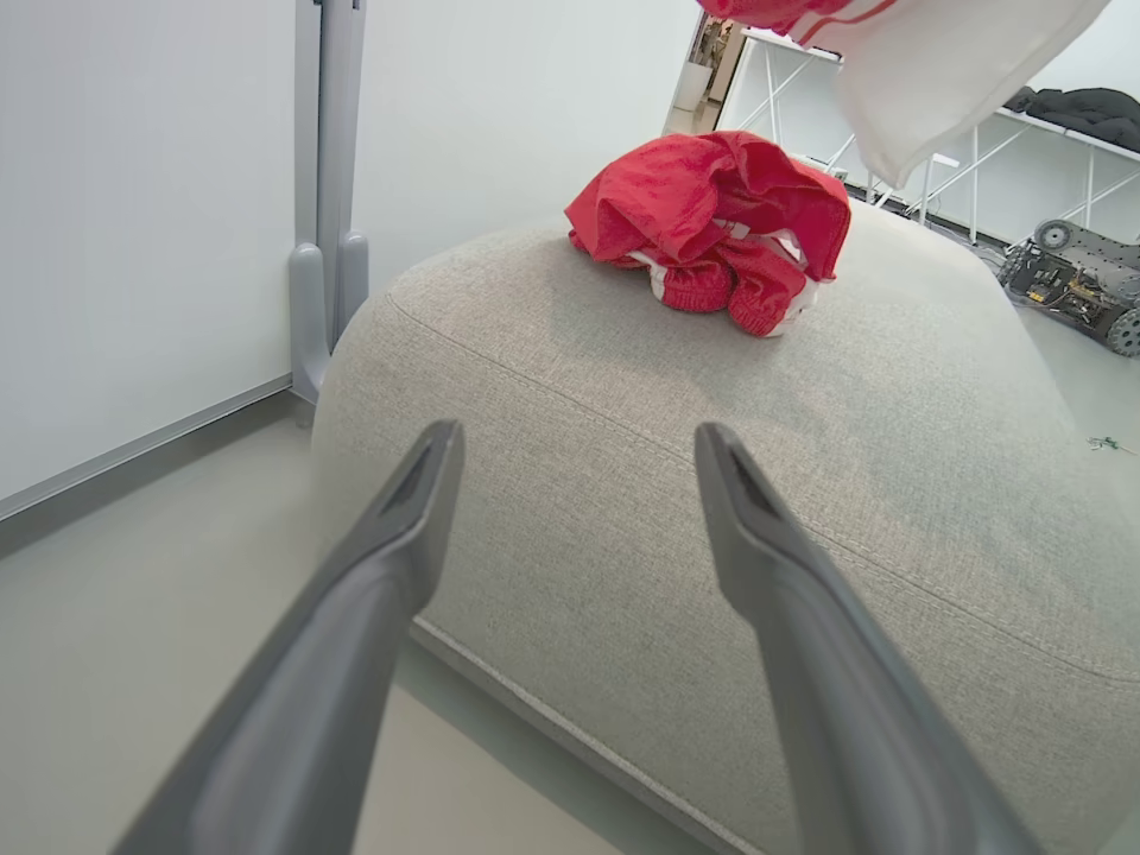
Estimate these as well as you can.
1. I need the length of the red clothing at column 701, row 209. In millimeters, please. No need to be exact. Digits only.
159
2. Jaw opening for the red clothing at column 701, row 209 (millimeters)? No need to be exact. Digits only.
112
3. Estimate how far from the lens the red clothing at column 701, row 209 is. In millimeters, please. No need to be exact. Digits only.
357
